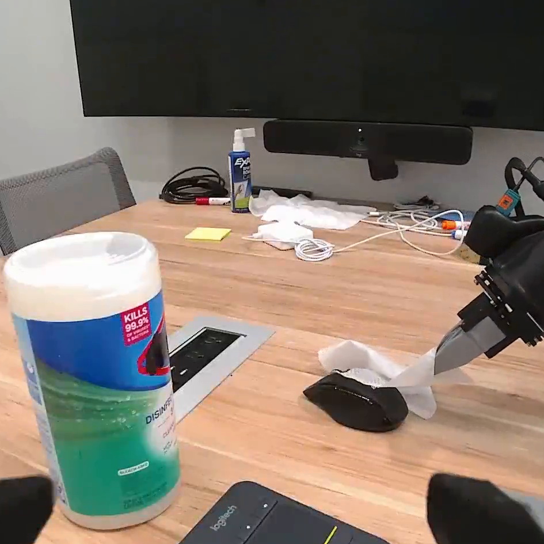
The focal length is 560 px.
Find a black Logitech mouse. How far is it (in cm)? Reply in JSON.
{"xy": [368, 409], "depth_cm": 53.1}
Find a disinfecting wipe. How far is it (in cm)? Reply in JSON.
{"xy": [82, 293], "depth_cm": 34.6}
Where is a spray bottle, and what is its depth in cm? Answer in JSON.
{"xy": [240, 190], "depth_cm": 130.2}
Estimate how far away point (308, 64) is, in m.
1.20
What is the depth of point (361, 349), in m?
0.58
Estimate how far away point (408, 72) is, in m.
1.11
